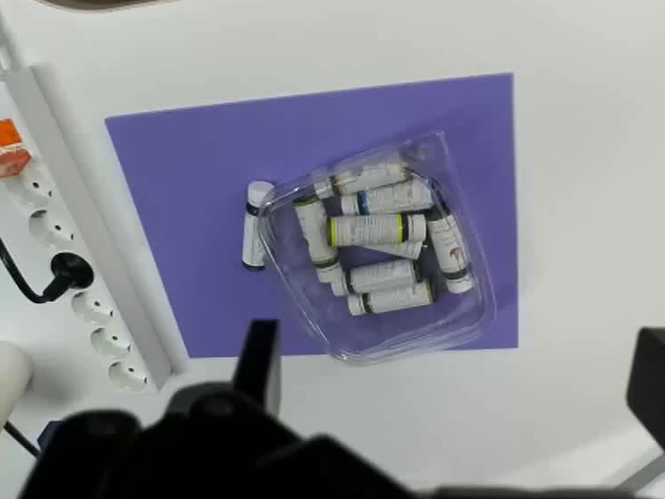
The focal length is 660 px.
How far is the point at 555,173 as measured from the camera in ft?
1.731

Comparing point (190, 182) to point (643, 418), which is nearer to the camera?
point (643, 418)

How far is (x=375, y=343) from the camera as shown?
2.032 ft

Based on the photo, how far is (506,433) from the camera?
2.266 ft

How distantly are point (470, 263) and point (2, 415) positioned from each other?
492 millimetres

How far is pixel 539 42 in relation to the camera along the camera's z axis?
477 millimetres

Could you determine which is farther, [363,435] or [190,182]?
[363,435]

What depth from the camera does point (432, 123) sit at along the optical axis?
51.6 centimetres

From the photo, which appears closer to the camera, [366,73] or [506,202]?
[366,73]

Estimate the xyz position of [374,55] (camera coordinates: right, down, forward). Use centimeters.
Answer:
(3.2, -14.5, 49.6)

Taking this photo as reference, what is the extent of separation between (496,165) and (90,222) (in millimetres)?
358

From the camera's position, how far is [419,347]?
0.618 m

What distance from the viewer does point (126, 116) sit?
54.9 cm

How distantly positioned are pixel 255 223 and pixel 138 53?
0.531 feet

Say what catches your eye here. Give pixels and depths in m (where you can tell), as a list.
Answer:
- clear reddish cover (6, 164)
- clear plastic box (388, 341)
- black plug (69, 271): 0.595 m
- purple mat (191, 171): 0.567 m

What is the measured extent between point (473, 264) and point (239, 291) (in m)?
0.223

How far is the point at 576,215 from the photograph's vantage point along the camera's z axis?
0.544m

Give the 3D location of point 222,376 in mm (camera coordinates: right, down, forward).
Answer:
(-118, 137, 699)
